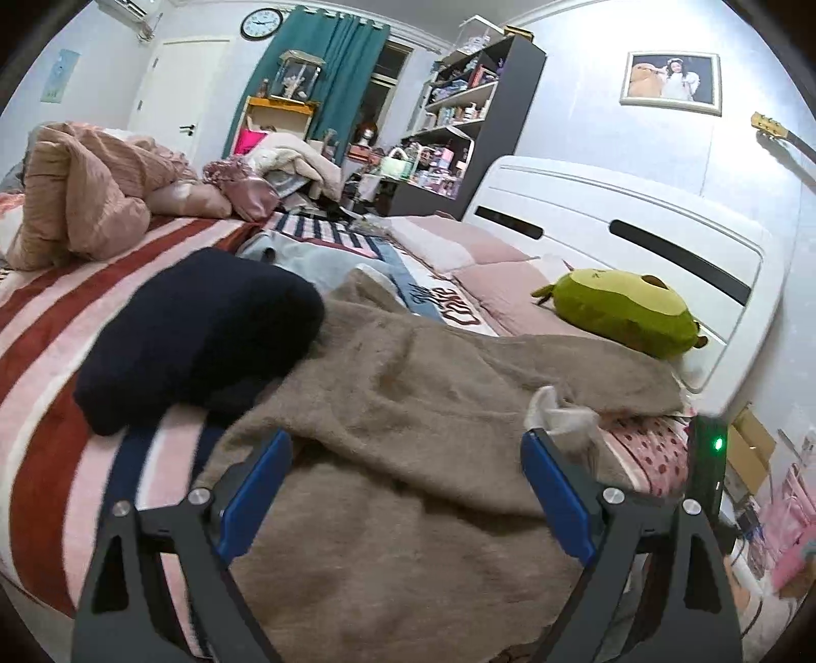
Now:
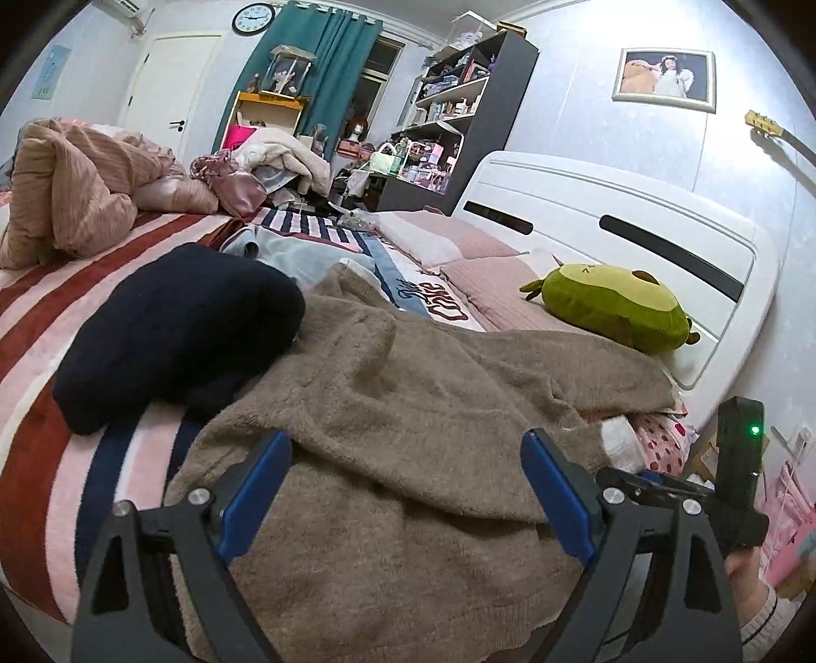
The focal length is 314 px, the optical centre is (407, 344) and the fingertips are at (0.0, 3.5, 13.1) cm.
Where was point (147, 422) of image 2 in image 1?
[168, 423]
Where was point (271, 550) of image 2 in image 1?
[296, 547]
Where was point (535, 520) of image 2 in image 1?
[546, 518]
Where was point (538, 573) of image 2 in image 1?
[550, 571]
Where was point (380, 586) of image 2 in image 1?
[401, 582]
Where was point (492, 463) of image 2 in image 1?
[509, 463]
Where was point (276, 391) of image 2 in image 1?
[300, 394]
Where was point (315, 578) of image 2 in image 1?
[338, 574]
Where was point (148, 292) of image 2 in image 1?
[166, 296]
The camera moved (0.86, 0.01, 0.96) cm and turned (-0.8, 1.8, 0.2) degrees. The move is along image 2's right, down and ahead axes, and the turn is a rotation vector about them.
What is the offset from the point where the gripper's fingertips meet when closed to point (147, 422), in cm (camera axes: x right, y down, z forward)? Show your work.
Match in image 1: (168, 423)
Lens distortion: too large to triangulate
Depth ≈ 19.0 cm
Right of the camera ≈ -21.9 cm
Down from the camera ≈ 6.6 cm
From the fingertips = (right, down, depth) - fingertips = (-21.9, 6.6, 19.0) - (0.0, 3.5, 13.1) = (-21.9, 3.1, 5.9) cm
Is that point where the fingertips would close? no
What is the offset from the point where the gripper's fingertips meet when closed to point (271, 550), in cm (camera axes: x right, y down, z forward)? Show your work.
Match in image 1: (296, 547)
Lens distortion: too large to triangulate
Depth ≈ 14.0 cm
Right of the camera ≈ -7.9 cm
Down from the camera ≈ 12.0 cm
From the fingertips = (right, down, depth) - fingertips = (-7.9, 12.0, 14.0) - (0.0, 3.5, 13.1) = (-7.9, 8.5, 0.9) cm
Is that point where the fingertips would close? no
